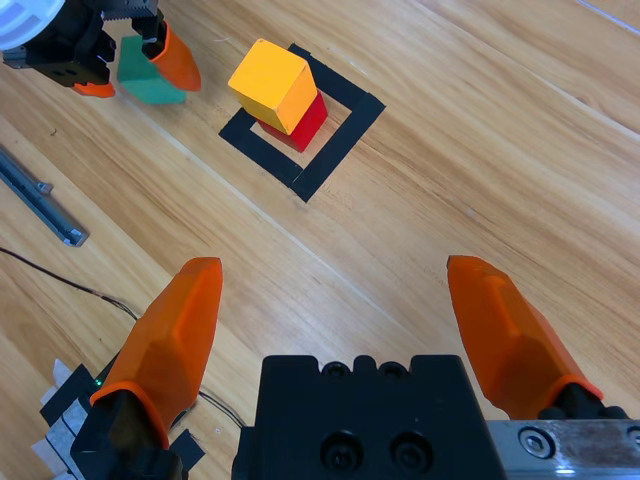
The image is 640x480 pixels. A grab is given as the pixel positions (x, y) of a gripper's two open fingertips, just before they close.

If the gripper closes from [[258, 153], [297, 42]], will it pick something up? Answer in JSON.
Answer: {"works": true}

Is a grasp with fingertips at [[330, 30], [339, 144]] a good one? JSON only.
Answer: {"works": false, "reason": "slips"}

